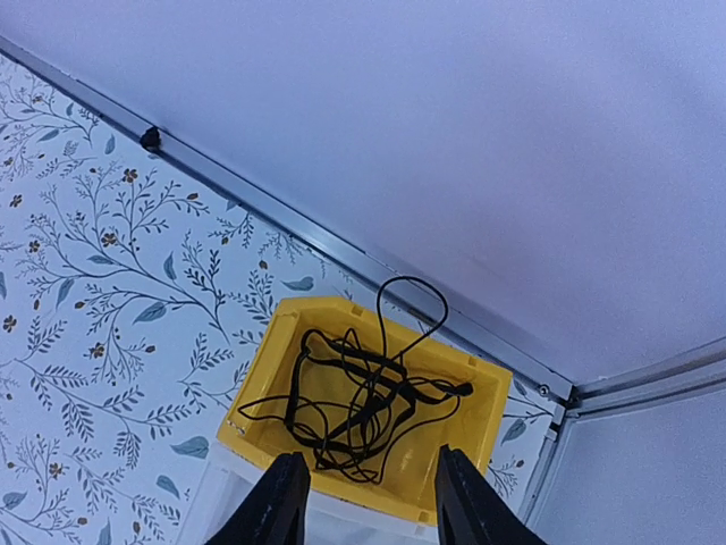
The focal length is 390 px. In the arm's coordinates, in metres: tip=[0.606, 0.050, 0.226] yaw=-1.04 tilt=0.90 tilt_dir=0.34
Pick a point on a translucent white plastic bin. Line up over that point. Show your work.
Translucent white plastic bin: pixel (369, 522)
Spot straight below the gripper: (307, 450)
Gap right in the picture ≈ 0.032 m
Gap up in the picture ≈ -0.047 m
Picture right, in the arm's axes = (cos(yaw), sin(yaw)) = (cos(-1.04), sin(-1.04)) = (0.506, -0.862)
Picture up, in the arm's axes = (-sin(yaw), cos(yaw)) = (0.862, 0.506)
Move = gap right × picture right + gap up × picture up = 0.032 × (0.506, -0.862) + (-0.047) × (0.862, 0.506) = (-0.024, -0.051) m
New position = tip + move = (0.606, 0.050) + (-0.024, -0.051) = (0.582, -0.001) m
Distance to move = √((-0.024)² + (-0.051)²) = 0.056 m
Lined up before moving (within 0.02 m)? 0.056 ≥ 0.02, so no
